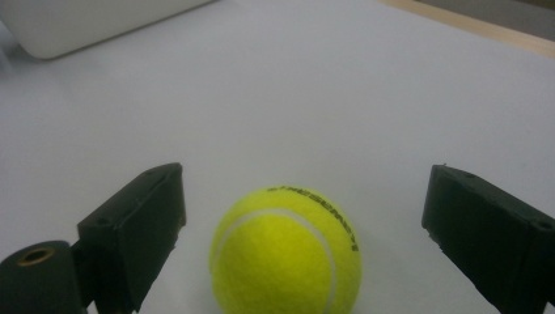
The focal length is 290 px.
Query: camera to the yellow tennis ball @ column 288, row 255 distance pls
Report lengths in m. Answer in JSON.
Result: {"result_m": 0.105}
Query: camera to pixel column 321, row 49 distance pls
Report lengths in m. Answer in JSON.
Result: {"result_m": 0.322}
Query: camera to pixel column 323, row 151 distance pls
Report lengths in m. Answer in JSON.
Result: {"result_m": 0.220}
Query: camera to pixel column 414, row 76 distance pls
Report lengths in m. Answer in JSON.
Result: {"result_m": 0.283}
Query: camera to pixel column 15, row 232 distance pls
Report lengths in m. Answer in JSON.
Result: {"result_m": 0.182}
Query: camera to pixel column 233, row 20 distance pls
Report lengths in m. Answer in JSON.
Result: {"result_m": 0.373}
